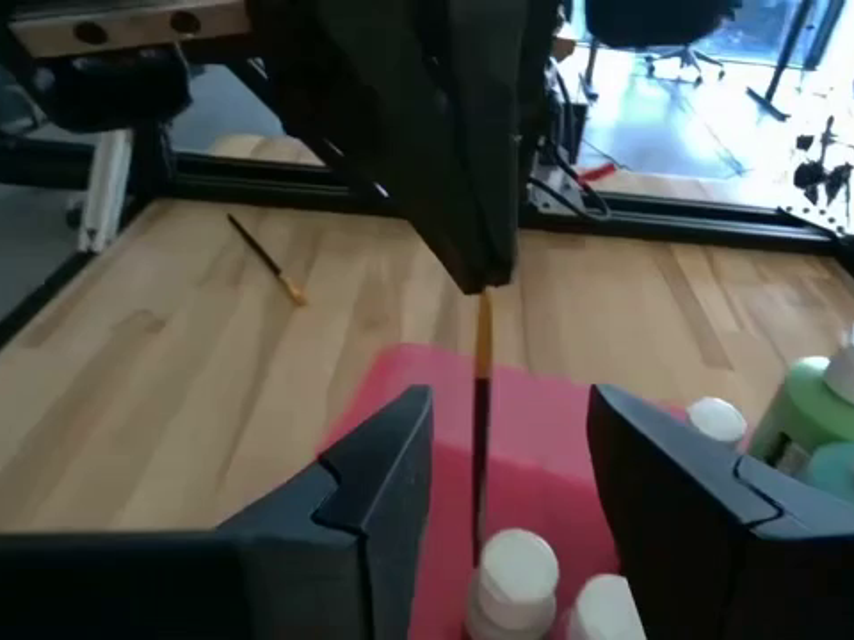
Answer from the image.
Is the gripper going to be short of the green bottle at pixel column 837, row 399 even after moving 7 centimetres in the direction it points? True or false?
true
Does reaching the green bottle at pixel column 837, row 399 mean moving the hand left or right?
I'd say right.
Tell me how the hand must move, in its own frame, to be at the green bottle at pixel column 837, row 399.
Move the gripper 13.3 centimetres right, 5.3 centimetres down and 10.3 centimetres forward.
